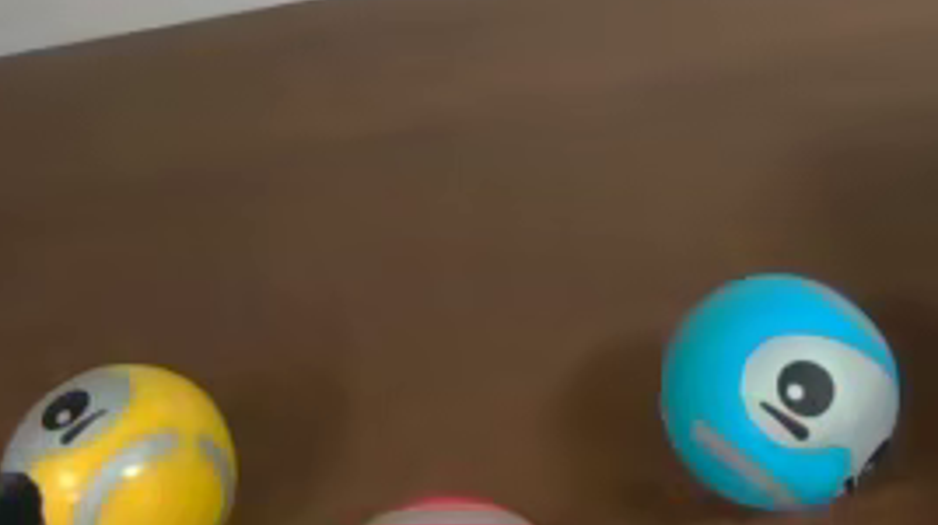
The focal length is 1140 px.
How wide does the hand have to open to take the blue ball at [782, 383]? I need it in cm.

5.5 cm

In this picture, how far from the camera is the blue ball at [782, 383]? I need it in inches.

10.4 in

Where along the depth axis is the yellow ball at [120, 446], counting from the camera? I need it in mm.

276 mm

